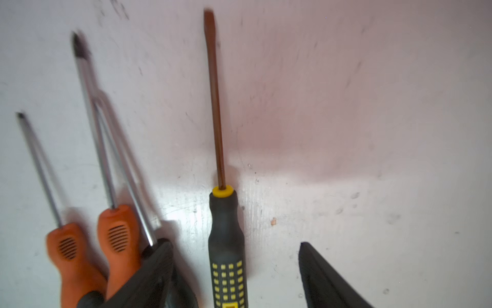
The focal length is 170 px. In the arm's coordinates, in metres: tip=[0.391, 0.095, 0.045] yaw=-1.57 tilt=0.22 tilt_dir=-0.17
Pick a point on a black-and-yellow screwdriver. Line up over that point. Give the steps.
Black-and-yellow screwdriver: at (225, 221)
Going straight down, the gripper lands at: (240, 235)
Offset right in the image ≈ -0.009 m
Offset up in the image ≈ 0.009 m
Image right, in the arm's axes = (cos(yaw), sin(yaw)) = (cos(-1.57), sin(-1.57)) = (0.001, -1.000)
Image up, in the arm's axes = (-sin(yaw), cos(yaw)) = (1.000, 0.001)
Move = offset right × image right + offset up × image up = -0.009 × (0.001, -1.000) + 0.009 × (1.000, 0.001) = (0.009, 0.009) m
New position = tip + move = (0.391, 0.095) + (0.009, 0.009) = (0.400, 0.104) m
Distance to move = √(0.009² + 0.009²) = 0.013 m
Lined up to begin with (within 0.02 m)? 0.013 < 0.02, so yes
